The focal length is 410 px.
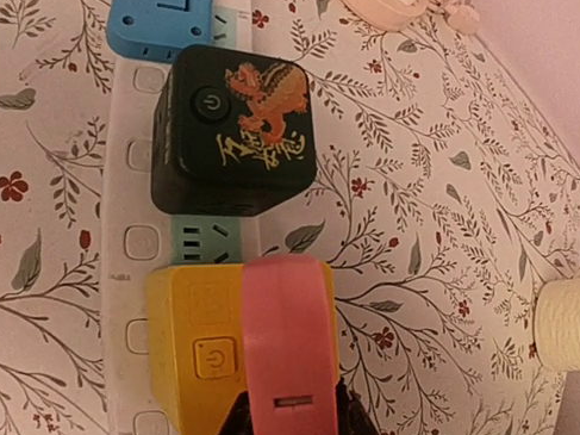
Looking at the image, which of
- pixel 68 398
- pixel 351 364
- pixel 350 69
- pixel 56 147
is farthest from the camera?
pixel 350 69

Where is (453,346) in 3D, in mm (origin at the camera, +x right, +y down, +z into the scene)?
(128, 103, 293)

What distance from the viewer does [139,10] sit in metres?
0.181

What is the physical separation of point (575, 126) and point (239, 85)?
567 mm

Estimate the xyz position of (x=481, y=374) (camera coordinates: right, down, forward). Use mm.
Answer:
(163, 136, 304)

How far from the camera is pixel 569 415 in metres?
0.383

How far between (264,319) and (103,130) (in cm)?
17.3

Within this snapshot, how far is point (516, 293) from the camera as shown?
0.350 meters

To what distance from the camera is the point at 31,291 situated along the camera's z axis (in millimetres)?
169

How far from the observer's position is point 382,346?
26.0cm

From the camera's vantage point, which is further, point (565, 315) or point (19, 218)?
point (565, 315)

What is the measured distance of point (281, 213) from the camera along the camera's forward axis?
0.245 meters

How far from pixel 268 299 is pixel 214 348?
0.216ft

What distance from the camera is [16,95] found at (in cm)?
18.0

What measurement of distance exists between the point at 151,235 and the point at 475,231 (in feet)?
0.909

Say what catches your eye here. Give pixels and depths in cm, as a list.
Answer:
- black cube adapter (232, 143): 14.1 cm
- long white power strip (135, 238): 17.3 cm
- yellow cube socket (191, 358): 12.9 cm
- pink plug (288, 358): 7.3 cm
- blue plug (160, 6): 18.7 cm

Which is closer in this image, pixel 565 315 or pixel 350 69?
pixel 350 69

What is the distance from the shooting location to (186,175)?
134 millimetres
